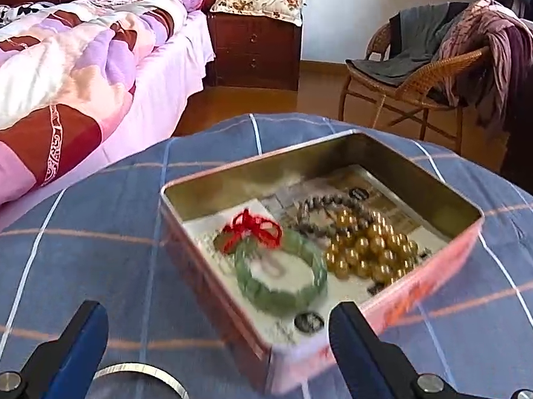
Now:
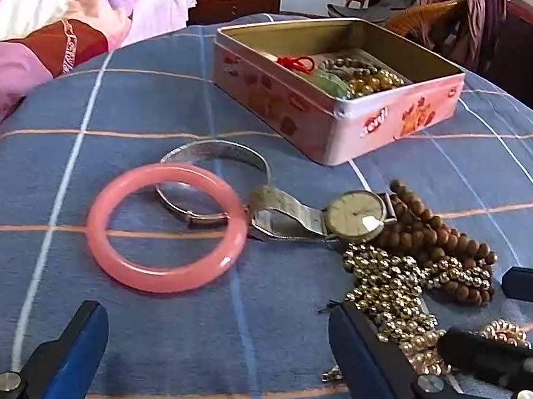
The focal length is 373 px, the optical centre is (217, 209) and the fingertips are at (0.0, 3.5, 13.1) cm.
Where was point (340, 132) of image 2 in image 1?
[281, 372]
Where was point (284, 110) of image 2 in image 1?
[224, 321]
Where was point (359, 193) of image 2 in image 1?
out of view
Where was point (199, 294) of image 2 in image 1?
out of view
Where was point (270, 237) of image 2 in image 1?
out of view
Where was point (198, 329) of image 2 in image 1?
out of view
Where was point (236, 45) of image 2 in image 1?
[176, 222]
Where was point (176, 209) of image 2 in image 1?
out of view
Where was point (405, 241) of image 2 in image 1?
out of view
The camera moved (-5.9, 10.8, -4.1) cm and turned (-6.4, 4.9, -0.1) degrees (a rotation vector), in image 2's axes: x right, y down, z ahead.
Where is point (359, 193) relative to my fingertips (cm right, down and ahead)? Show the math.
Same point in image 1: out of view, so can't triangulate
Estimated depth ≈ 19.1 cm
Right of the camera ≈ 7.6 cm
Down from the camera ≈ -0.8 cm
From the fingertips = (right, down, depth) − fingertips = (7.6, -0.8, 19.1) − (0.0, 3.5, 13.1) = (7.6, -4.3, 6.0) cm
If I closed now, would that point be between the fingertips? no
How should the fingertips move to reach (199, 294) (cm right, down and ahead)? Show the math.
Same point in image 1: out of view, so can't triangulate
Estimated depth ≈ 16.1 cm
Right of the camera = (x − centre x) × depth ÷ focal length = (199 − 217) × 16.1 ÷ 373 = -0.8 cm
Down from the camera = (y − centre y) × depth ÷ focal length = (294 − 209) × 16.1 ÷ 373 = 3.7 cm
From the fingertips = (right, down, depth) − fingertips = (-0.8, 3.7, 16.1) − (0.0, 3.5, 13.1) = (-0.8, 0.2, 3.0) cm
If I closed now, would that point be between the fingertips? no
